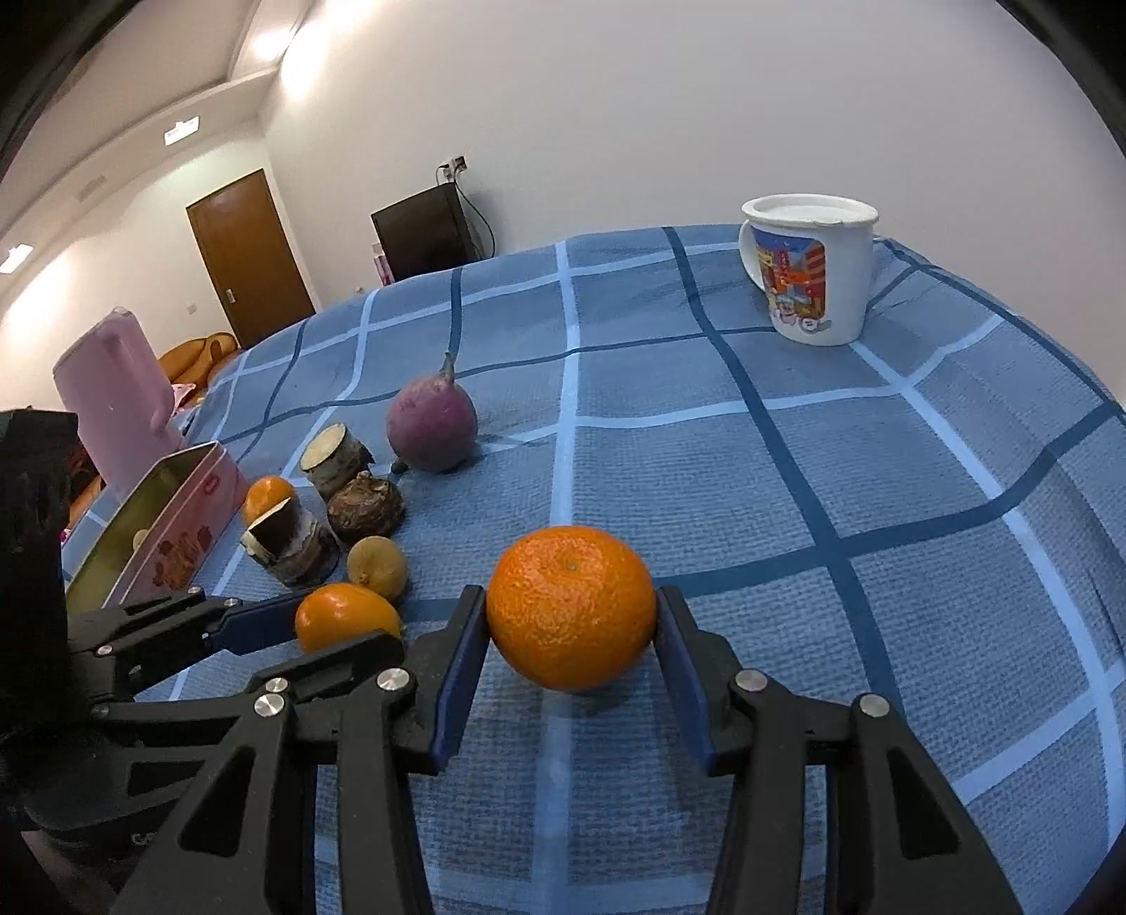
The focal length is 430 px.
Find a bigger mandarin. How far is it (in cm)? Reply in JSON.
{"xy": [572, 602], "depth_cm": 10.0}
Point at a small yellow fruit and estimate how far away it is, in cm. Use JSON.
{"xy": [377, 564], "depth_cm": 15.8}
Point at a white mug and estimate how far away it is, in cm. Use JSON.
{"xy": [803, 245], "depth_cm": 20.7}
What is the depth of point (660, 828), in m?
0.09
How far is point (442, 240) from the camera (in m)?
1.64
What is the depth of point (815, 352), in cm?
24.9
